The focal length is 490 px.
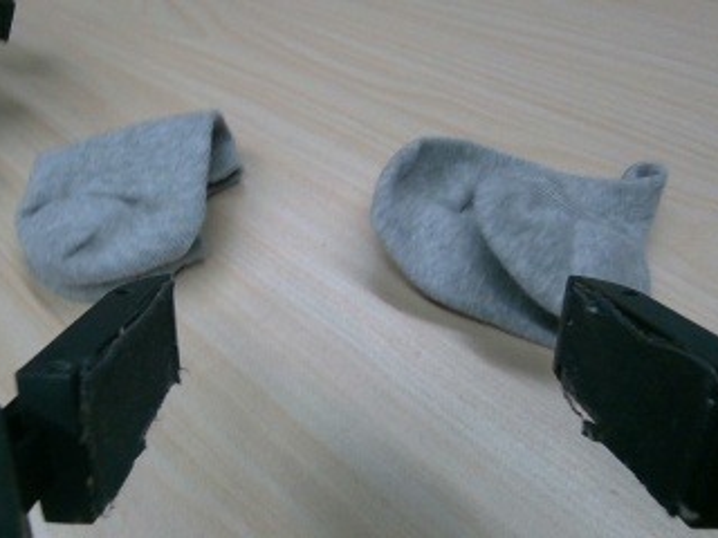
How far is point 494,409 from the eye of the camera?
0.480 feet

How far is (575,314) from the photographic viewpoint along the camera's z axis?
0.302ft

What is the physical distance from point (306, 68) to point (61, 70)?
0.461 feet

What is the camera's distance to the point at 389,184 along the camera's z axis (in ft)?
0.546

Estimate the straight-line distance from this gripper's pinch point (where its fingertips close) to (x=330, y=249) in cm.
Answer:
7.2

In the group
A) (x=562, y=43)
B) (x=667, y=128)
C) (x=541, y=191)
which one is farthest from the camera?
(x=562, y=43)

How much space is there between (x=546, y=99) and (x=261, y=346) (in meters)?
0.181

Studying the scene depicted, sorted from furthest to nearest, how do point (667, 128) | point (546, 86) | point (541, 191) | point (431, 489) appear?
1. point (546, 86)
2. point (667, 128)
3. point (541, 191)
4. point (431, 489)

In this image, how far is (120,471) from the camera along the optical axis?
6.8 centimetres

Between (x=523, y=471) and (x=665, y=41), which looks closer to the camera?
(x=523, y=471)

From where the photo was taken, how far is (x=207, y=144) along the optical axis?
0.173 m

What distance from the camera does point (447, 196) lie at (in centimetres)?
18.2

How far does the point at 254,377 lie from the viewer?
15.2cm

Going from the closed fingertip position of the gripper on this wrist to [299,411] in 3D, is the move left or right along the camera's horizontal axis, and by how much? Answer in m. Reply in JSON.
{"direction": "left", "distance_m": 0.018}

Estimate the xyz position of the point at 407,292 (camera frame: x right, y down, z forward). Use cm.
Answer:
(1.6, 0.8, 17.1)

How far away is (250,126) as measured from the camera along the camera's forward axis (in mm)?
230

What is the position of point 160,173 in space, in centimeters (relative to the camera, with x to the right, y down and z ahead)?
(-7.2, -3.5, 17.2)

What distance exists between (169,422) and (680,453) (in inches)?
4.96

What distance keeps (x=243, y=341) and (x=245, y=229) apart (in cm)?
5.0

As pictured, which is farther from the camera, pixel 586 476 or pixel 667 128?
pixel 667 128

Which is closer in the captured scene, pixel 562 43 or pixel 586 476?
pixel 586 476

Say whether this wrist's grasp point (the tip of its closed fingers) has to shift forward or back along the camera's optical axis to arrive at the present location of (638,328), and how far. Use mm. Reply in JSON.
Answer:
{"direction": "back", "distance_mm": 34}

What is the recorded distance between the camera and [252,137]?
22.4cm

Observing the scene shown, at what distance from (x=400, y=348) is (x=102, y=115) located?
0.194 metres

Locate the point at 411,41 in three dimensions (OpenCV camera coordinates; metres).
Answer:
(0.029, -0.127, 0.275)

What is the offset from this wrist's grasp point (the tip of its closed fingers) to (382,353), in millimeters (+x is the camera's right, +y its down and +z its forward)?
(7, 20, 45)

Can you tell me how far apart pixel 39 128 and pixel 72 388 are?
9.03 inches
